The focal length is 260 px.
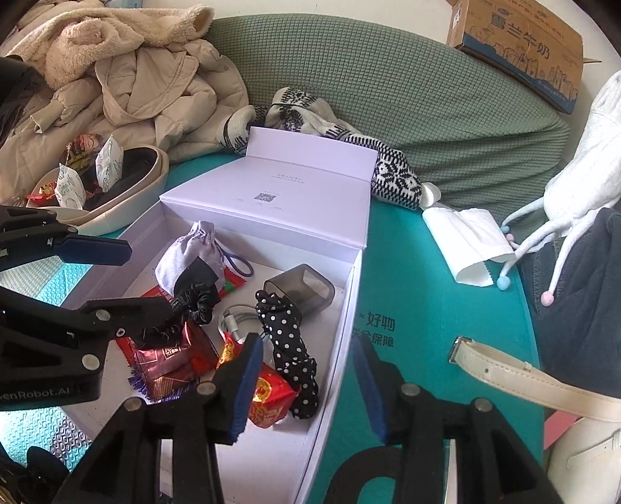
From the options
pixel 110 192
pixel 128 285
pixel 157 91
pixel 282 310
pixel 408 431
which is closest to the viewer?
pixel 408 431

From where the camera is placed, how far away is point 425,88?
37.1 centimetres

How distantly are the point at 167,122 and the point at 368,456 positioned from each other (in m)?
0.551

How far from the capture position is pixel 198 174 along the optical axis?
1.316ft

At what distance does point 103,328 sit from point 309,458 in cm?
13.0

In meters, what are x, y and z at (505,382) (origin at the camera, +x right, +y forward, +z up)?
(0.133, 0.118, -0.084)

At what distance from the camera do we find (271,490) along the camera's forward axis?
0.374ft

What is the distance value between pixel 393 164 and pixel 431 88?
0.201m

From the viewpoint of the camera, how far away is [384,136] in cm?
46.3

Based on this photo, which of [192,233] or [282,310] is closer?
[282,310]

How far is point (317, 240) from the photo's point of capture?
0.228 metres

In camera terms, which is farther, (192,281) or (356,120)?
(356,120)

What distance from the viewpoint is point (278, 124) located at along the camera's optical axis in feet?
1.498

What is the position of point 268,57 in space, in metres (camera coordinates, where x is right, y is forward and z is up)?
(-0.084, 0.408, 0.405)

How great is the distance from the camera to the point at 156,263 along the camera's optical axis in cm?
24.6

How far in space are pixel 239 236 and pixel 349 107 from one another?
0.368 metres

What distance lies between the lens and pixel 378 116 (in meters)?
0.439

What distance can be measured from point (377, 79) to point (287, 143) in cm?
22.0

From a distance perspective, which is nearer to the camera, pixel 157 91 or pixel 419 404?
pixel 419 404

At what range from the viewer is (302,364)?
16.2 centimetres

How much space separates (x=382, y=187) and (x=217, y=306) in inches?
11.68

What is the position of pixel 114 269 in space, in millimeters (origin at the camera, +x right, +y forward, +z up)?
(-188, 192, -12)

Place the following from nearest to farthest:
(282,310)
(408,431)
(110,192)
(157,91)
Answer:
(408,431) → (282,310) → (110,192) → (157,91)
